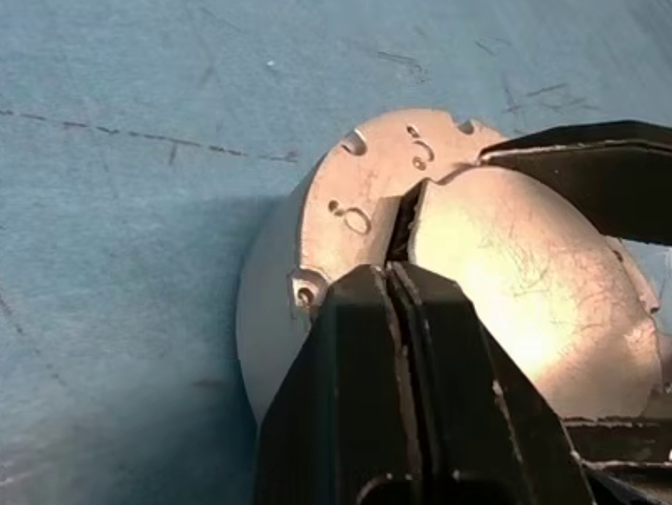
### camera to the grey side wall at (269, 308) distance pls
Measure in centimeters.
~11.4 cm.

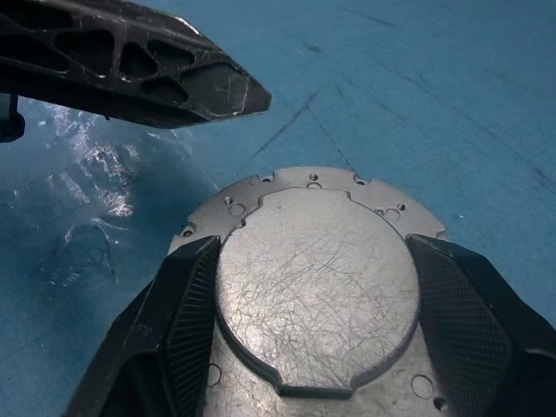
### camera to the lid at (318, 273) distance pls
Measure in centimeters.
~9.3 cm.

